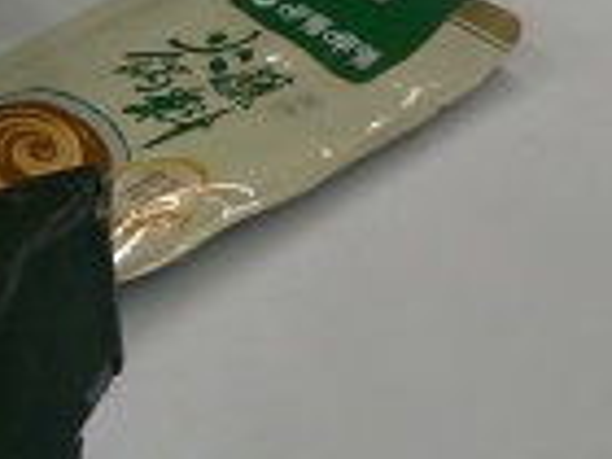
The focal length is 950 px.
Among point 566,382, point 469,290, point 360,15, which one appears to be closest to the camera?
point 566,382

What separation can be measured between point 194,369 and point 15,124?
98 millimetres

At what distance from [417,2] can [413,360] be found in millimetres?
129

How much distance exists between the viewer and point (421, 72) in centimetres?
28.3

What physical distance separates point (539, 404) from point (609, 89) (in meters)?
0.113

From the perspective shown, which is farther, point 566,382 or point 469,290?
point 469,290

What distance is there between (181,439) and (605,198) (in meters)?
0.126

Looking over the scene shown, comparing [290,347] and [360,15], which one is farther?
[360,15]

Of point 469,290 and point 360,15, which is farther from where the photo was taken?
point 360,15

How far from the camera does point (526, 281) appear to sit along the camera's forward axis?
23.8 centimetres

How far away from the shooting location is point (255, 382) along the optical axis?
0.756 ft

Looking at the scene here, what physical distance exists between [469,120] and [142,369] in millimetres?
118

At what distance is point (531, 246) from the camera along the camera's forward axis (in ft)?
0.807

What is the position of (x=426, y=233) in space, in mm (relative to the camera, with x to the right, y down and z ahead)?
(33, 1, 253)

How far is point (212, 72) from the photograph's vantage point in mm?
295

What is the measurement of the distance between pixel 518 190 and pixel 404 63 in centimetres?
5.7

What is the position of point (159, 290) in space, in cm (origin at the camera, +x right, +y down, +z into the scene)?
(-3.6, 1.5, 25.2)

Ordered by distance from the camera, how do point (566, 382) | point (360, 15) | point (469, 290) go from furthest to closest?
point (360, 15) → point (469, 290) → point (566, 382)

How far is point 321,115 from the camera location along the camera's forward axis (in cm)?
27.7

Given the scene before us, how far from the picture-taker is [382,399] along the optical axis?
222 mm

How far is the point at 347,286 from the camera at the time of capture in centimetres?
24.6

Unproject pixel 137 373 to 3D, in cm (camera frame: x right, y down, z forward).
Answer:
(-3.9, 3.4, 23.6)

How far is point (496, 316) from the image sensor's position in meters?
0.233
